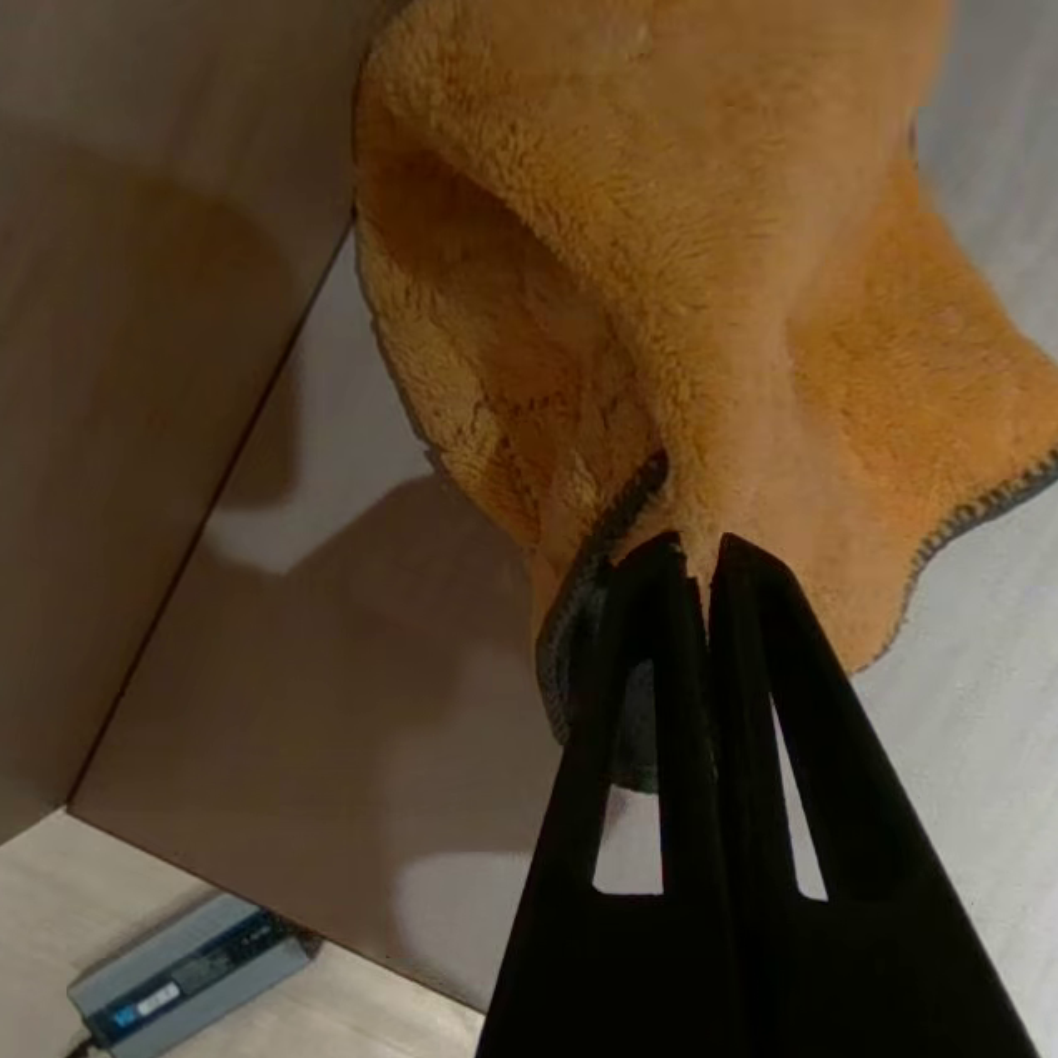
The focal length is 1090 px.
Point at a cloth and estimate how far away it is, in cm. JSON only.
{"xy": [706, 346], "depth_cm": 13.8}
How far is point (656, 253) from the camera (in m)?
0.140
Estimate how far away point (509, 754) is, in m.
0.238
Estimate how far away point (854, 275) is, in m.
0.182
